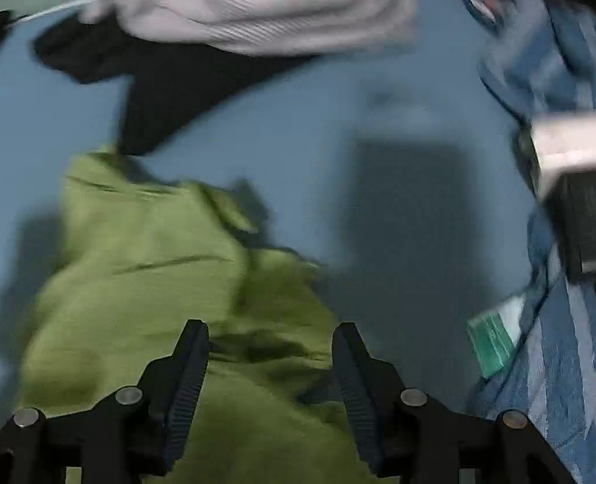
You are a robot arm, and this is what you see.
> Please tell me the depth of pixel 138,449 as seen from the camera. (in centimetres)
6.0 centimetres
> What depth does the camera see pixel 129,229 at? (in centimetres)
18.5 centimetres
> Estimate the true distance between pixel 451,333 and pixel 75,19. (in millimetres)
427 millimetres
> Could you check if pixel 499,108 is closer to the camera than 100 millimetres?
no
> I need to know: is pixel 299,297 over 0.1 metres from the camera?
yes
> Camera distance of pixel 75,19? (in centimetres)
25.7 centimetres
